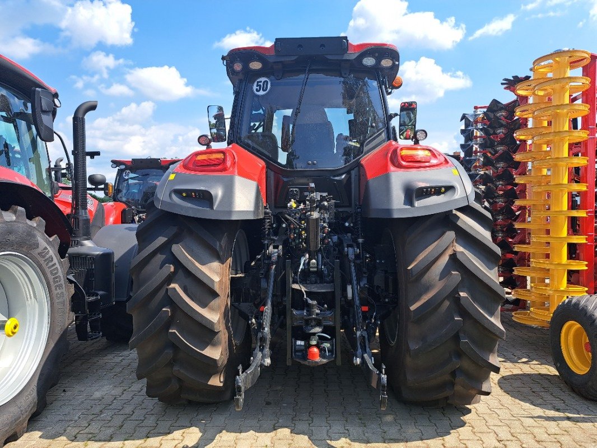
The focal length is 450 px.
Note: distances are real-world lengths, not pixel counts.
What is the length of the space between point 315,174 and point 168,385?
1.88 meters

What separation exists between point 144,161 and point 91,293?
665 centimetres

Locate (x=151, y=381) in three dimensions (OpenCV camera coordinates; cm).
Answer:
(-89, 95, 271)

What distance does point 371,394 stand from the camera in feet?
10.5

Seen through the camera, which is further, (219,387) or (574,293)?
(574,293)

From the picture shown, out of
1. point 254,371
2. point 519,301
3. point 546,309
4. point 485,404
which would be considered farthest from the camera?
point 519,301

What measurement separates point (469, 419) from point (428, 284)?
95cm

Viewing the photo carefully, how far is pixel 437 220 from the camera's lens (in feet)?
8.83

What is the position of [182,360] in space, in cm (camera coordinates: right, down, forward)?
(-67, 79, 259)

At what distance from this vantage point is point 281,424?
273cm

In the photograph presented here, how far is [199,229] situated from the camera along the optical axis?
8.79ft

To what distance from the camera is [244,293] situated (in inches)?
121

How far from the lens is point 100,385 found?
3.46 meters

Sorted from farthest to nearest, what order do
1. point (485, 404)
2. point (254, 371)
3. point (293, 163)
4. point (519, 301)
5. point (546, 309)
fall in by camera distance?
point (519, 301) > point (546, 309) > point (293, 163) > point (485, 404) > point (254, 371)

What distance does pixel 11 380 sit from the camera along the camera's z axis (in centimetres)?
277

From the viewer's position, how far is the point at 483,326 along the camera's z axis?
252 cm

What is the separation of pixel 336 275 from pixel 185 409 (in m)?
1.35

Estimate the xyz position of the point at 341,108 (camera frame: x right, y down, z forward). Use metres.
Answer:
(0.36, -0.96, 3.72)

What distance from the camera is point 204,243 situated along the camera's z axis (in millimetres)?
2658

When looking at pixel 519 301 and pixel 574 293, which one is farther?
pixel 519 301

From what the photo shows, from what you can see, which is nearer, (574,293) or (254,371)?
(254,371)

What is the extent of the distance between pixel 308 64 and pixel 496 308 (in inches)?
95.3

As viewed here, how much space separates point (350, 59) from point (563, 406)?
9.89ft
